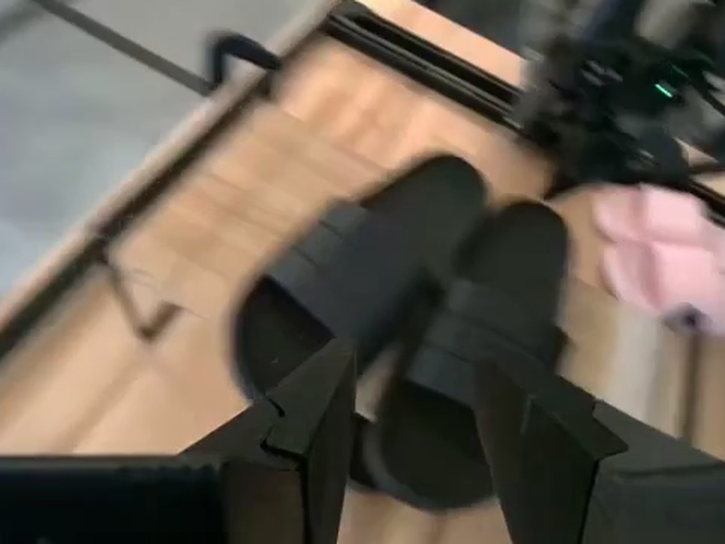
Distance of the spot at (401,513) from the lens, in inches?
16.9 inches
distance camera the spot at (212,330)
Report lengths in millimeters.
478 millimeters
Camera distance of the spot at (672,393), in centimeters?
55.1 centimeters
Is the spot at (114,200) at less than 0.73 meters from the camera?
yes
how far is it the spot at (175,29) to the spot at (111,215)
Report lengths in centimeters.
180.3 centimeters
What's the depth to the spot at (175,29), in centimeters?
197.5 centimeters
